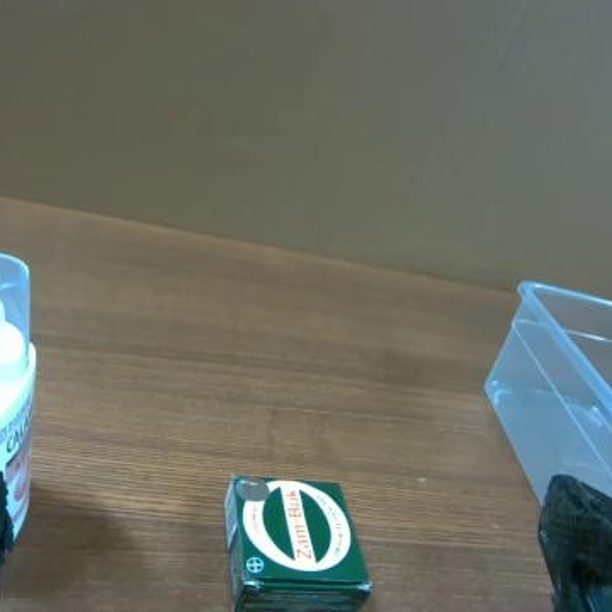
How far are the pincers' tips from the green box @ [294, 543]? In millimeters, please.
183
